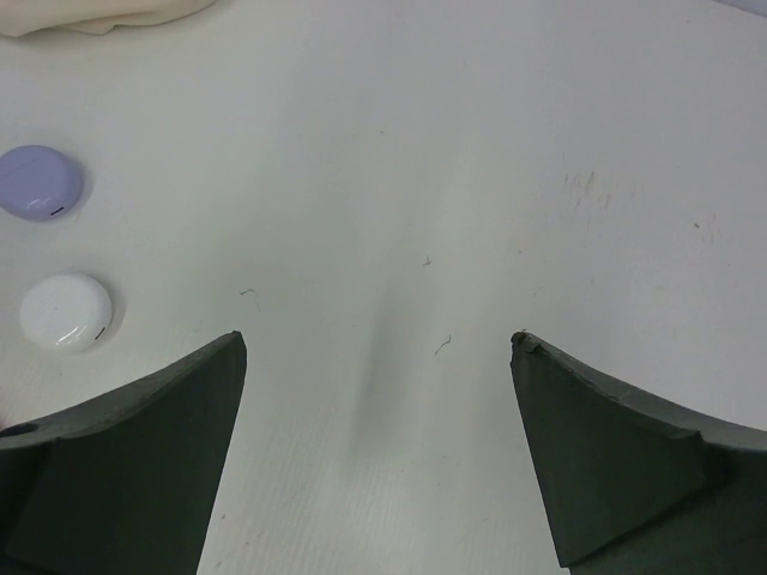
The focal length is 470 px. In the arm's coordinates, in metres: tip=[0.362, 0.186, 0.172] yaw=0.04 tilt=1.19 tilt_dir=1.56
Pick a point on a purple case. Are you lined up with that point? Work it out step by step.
Purple case: pixel (42, 182)
Where the gripper would land if lowered vertically: (348, 387)
Gap right in the image ≈ -0.195 m
Gap up in the image ≈ 0.121 m
Image right, in the arm's axes = (cos(yaw), sin(yaw)) = (cos(0.04), sin(0.04)) = (0.999, 0.040)
Image up, in the arm's axes = (-sin(yaw), cos(yaw)) = (-0.040, 0.999)
Move = gap right · image right + gap up · image up = -0.195 · (0.999, 0.040) + 0.121 · (-0.040, 0.999) = (-0.200, 0.113) m
Target = tip + move = (0.362, 0.186) + (-0.200, 0.113) = (0.162, 0.299) m
Distance to move = √((-0.200)² + 0.113²) = 0.230 m
Lined up (within 0.02 m)? 0.230 ≥ 0.02, so no
